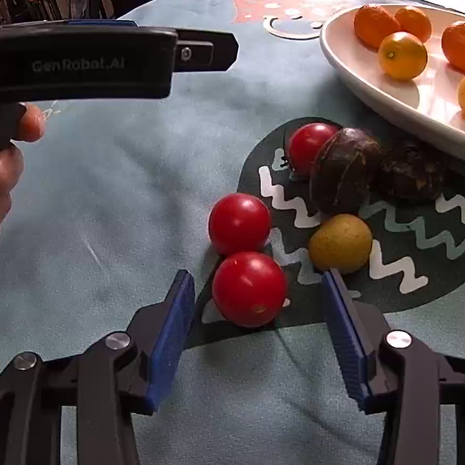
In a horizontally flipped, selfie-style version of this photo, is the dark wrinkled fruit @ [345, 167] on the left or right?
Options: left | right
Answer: left
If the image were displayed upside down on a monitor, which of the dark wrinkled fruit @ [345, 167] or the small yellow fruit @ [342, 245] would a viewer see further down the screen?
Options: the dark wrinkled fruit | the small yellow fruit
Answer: the dark wrinkled fruit
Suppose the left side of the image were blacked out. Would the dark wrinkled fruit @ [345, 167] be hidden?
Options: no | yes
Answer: no
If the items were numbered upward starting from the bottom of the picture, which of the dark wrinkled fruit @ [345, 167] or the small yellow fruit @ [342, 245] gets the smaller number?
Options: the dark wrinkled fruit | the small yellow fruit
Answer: the small yellow fruit
